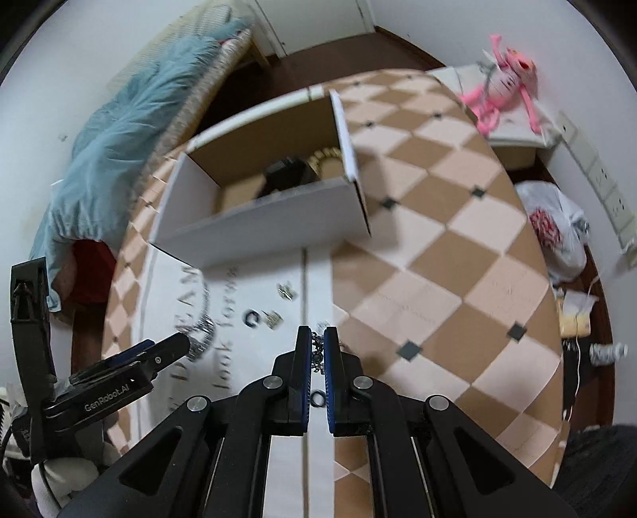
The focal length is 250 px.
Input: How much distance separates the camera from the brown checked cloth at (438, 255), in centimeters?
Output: I'd estimate 16.8cm.
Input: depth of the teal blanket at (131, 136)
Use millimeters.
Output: Approximately 397mm.
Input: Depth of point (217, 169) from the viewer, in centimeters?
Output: Around 25.6cm.
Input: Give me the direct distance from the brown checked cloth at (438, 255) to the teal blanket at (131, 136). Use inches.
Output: They're about 26.0in apart.
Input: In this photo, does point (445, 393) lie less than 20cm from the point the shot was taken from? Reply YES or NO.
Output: YES
